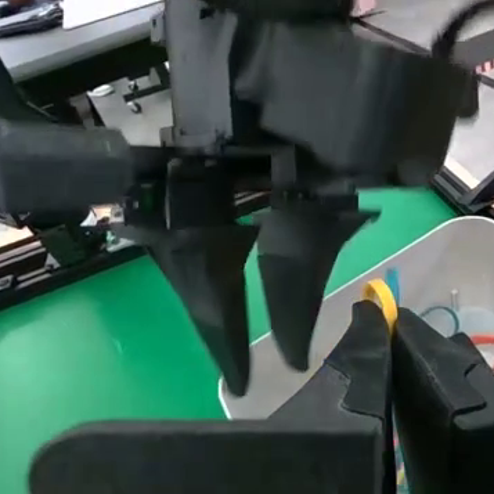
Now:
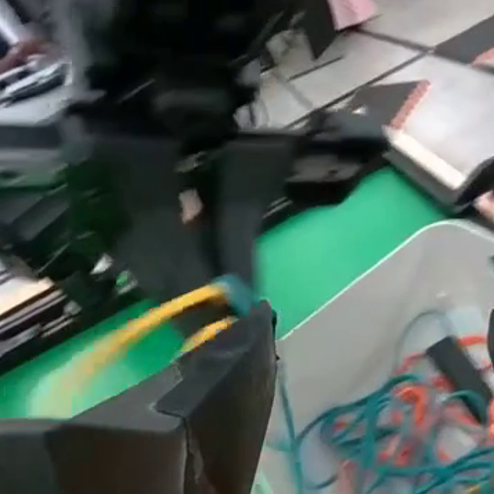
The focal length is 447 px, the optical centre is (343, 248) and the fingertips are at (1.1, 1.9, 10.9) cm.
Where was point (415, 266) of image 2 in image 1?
[435, 258]
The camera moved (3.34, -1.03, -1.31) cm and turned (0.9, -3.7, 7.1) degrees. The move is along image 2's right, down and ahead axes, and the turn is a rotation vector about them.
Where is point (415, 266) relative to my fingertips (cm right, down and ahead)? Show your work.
Match in image 1: (435, 258)
Lens distortion: small
With the camera's turn undone = (435, 258) rotated by (-0.9, 3.7, -7.1) degrees = (466, 252)
Shift in x = 466 - 415 = 51 px
Pixels from centre = 466 - 343 = 123 px
Depth = (focal length · move right - pixels from centre · move ahead) / shift = (447 · 3.34 - 123 · (-1.31)) / 51 = (1492.98 - (-161.13)) / 51 = 1654.11 / 51 = 32.4 cm
Right of the camera = (x - centre x) · depth / focal length = (415 - 343) · 32.4 / 447 = 5.2 cm
Down from the camera = (y - centre y) · depth / focal length = (266 - 248) · 32.4 / 447 = 1.3 cm
From the fingertips = (right, down, depth) - fingertips = (5.2, 1.3, 32.4) - (1.1, 1.9, 10.9) = (4.1, -0.6, 21.5) cm
Between the fingers? no
